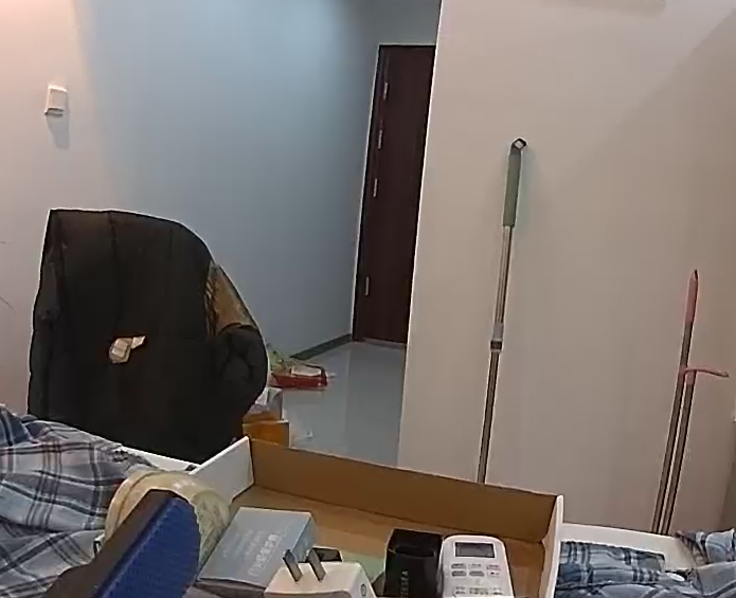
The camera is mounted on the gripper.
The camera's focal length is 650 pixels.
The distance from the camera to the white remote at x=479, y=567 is 1.2 feet.
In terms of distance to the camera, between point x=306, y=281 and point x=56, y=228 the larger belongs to point x=306, y=281.
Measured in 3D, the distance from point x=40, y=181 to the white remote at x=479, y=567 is 7.0 feet.
